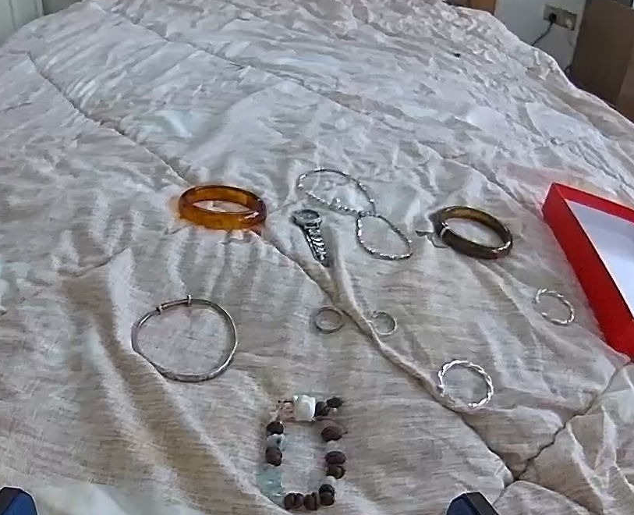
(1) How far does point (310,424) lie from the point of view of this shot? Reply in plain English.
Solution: In camera coordinates, point (310,424) has a depth of 27.7 centimetres.
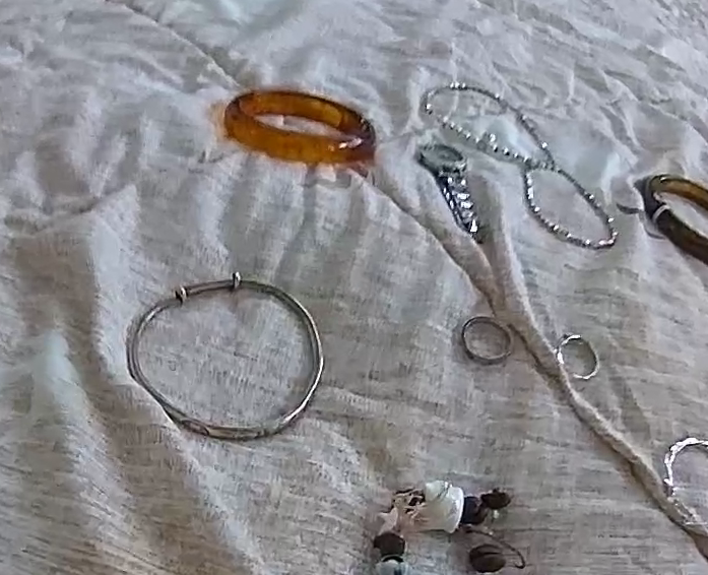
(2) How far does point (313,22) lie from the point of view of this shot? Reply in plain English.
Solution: In camera coordinates, point (313,22) has a depth of 42.6 centimetres.
